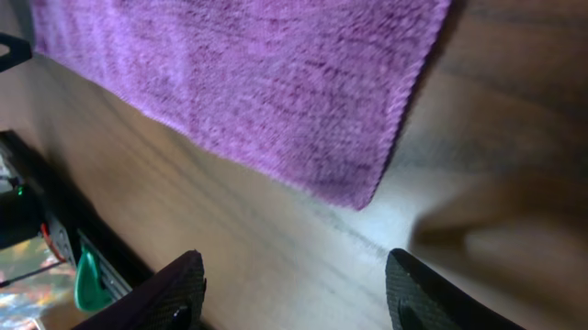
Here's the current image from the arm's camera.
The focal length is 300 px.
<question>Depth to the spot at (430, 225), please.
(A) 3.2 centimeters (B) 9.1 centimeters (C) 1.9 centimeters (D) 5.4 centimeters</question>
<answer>B</answer>
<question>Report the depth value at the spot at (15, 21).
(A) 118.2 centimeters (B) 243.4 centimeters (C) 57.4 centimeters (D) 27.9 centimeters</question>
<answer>D</answer>
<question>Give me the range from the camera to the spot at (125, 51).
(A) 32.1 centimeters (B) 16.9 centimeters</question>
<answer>B</answer>
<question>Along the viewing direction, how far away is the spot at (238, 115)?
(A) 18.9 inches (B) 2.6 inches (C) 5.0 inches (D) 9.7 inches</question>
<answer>C</answer>
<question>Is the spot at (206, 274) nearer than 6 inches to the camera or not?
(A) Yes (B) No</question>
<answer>B</answer>
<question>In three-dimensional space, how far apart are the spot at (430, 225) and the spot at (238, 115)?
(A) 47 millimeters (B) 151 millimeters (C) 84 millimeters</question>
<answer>C</answer>
